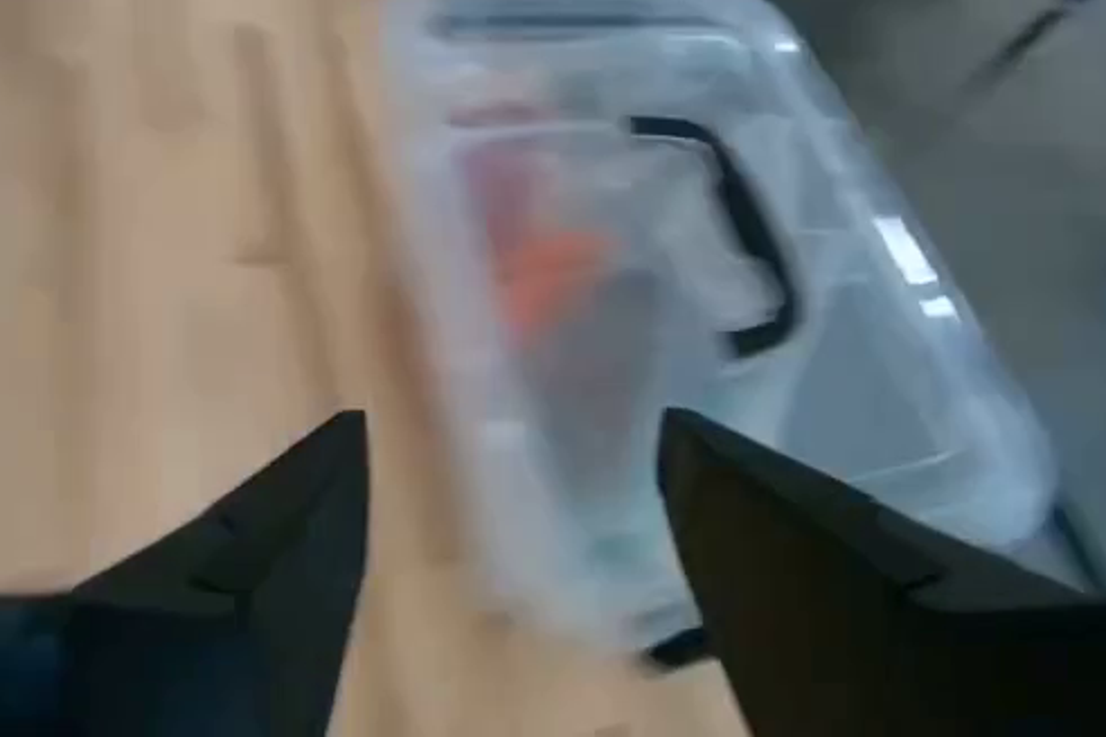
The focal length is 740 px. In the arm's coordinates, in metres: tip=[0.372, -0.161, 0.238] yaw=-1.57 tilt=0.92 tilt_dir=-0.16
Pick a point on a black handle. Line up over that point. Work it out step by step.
Black handle: pixel (757, 339)
Going straight down, the gripper lands at: (353, 665)
Error right in the picture ≈ 0.117 m
Error up in the picture ≈ 0.089 m
Picture right, in the arm's axes = (cos(yaw), sin(yaw)) = (cos(-1.57), sin(-1.57)) = (0.001, -1.000)
Picture up, in the arm's axes = (-sin(yaw), cos(yaw)) = (1.000, 0.001)
Move = error right × picture right + error up × picture up = 0.117 × (0.001, -1.000) + 0.089 × (1.000, 0.001) = (0.089, -0.117) m
New position = tip + move = (0.372, -0.161) + (0.089, -0.117) = (0.461, -0.278) m
Distance to move = √(0.089² + (-0.117)²) = 0.147 m
Lined up to begin with (within 0.02 m)? 0.147 ≥ 0.02, so no
